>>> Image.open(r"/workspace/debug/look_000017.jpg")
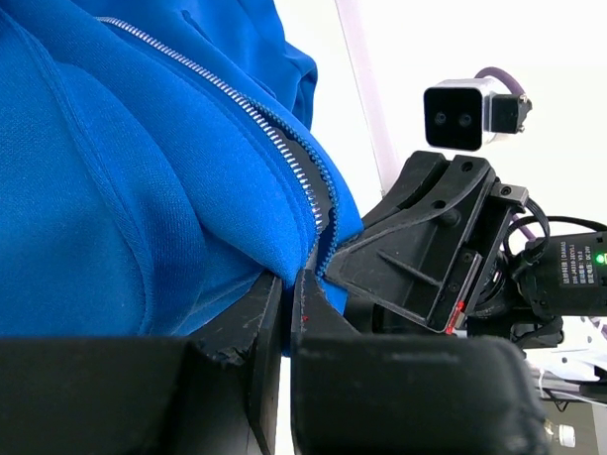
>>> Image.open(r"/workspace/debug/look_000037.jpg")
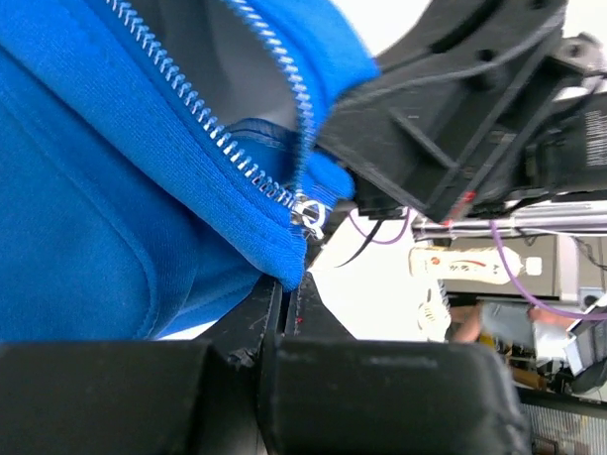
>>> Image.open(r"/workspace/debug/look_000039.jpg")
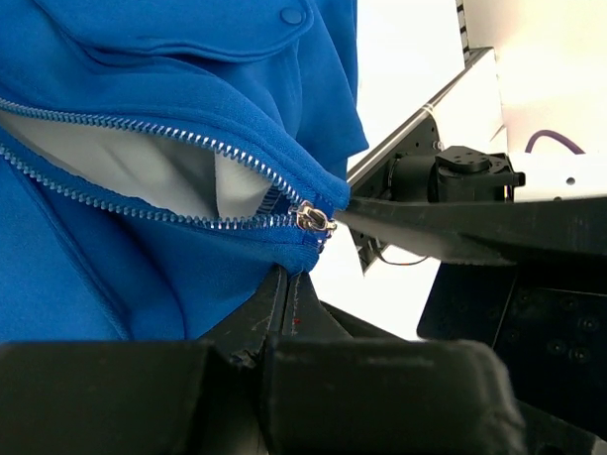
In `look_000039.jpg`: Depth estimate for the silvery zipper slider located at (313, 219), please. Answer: 0.142 m
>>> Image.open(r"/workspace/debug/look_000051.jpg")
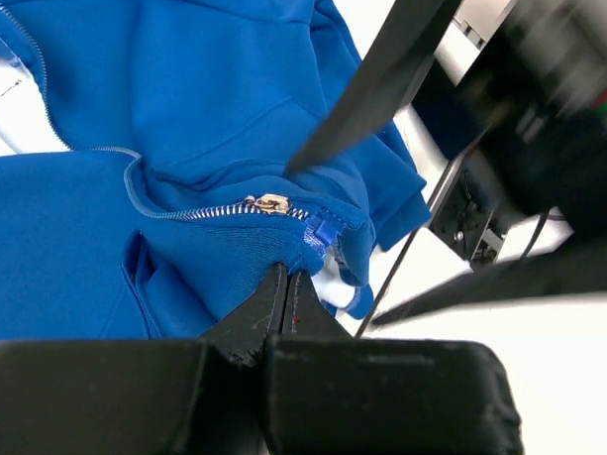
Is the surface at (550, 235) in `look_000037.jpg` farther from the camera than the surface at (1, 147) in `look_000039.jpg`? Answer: yep
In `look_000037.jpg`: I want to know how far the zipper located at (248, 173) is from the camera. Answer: 0.103 m
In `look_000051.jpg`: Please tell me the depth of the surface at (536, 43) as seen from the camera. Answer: 0.140 m
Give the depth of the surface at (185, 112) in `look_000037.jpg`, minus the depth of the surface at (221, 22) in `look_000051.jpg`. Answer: -0.289 m
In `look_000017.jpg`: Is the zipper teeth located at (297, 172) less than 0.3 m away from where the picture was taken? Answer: yep
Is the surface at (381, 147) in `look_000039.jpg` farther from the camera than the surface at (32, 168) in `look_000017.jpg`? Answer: yep
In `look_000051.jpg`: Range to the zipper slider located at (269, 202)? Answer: 0.151 m
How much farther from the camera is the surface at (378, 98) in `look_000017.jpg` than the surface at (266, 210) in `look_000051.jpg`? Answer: 0.588 m
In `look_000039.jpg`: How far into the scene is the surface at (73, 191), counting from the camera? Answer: 0.161 m
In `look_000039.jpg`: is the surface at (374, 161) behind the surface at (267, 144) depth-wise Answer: yep
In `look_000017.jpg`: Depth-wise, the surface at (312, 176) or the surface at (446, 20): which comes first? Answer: the surface at (312, 176)
